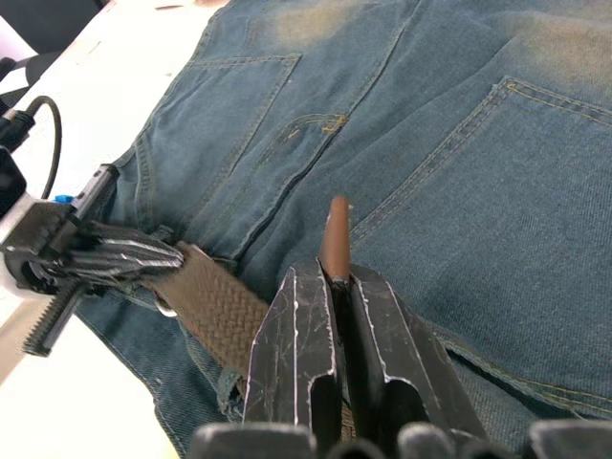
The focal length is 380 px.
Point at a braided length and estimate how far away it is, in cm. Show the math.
Location: (216, 306)
Edges: (194, 335), (247, 289)
Apparent span = sqrt((247 - 194)^2 + (335 - 289)^2) = 70 px
Real span: about 3.3 cm
Depth = focal length * real span / apparent span = 380 * 3.3 / 70 = 17.9 cm
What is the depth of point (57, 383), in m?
0.251
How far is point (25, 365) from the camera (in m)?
0.272
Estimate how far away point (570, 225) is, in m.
0.171
